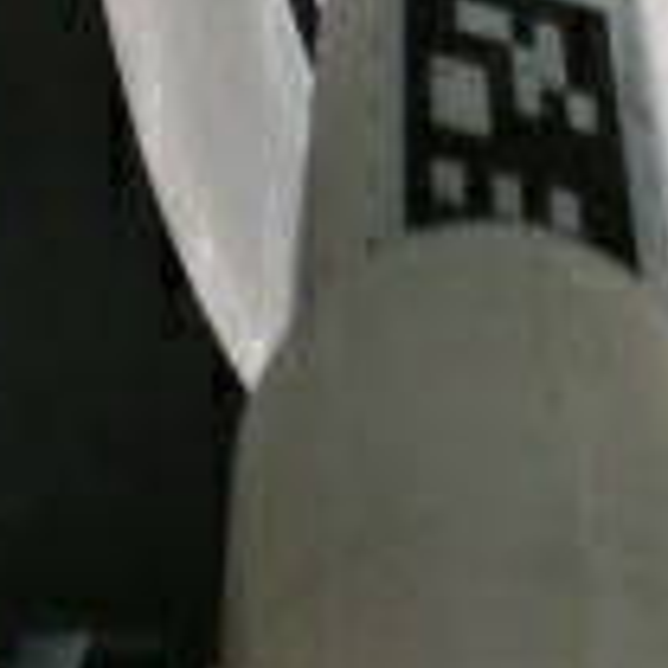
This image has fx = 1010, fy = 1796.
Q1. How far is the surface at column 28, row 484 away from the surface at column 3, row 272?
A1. It's about 30 millimeters.

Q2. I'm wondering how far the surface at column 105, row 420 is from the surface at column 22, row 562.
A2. roughly 29 millimeters

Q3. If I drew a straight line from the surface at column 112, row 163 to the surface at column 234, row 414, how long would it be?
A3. 41 millimeters

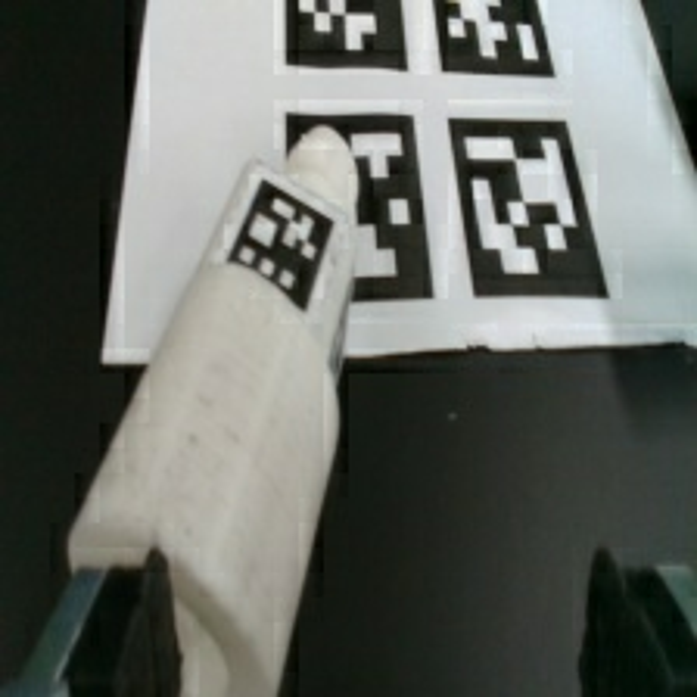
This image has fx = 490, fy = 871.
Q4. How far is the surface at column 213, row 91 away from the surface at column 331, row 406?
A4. It's about 103 millimeters.

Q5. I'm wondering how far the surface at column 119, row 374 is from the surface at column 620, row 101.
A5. roughly 194 millimeters

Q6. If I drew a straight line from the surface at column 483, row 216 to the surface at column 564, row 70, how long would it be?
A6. 63 millimeters

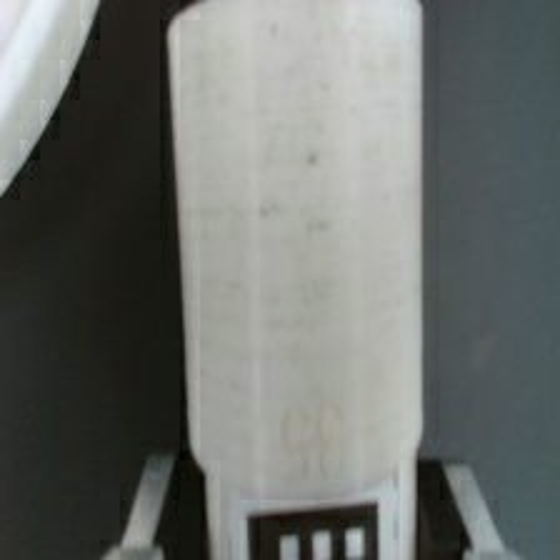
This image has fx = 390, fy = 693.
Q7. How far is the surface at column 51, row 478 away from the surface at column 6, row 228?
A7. It's about 44 millimeters.

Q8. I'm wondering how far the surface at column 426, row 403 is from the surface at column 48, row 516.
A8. roughly 124 millimeters

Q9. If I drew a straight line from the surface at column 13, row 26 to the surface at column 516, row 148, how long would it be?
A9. 170 millimeters

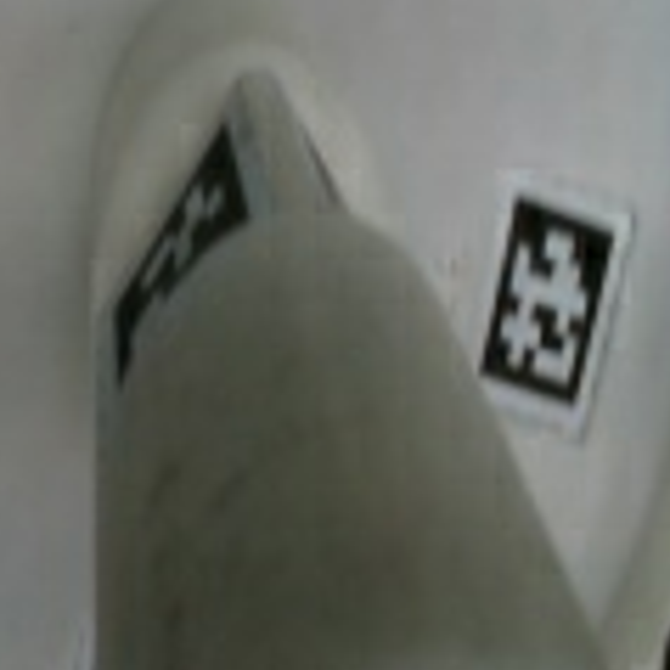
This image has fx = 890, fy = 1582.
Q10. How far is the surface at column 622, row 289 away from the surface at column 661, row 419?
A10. It's about 20 millimeters.

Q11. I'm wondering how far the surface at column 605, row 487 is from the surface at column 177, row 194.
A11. roughly 109 millimeters

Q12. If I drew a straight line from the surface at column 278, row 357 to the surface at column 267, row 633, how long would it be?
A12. 19 millimeters

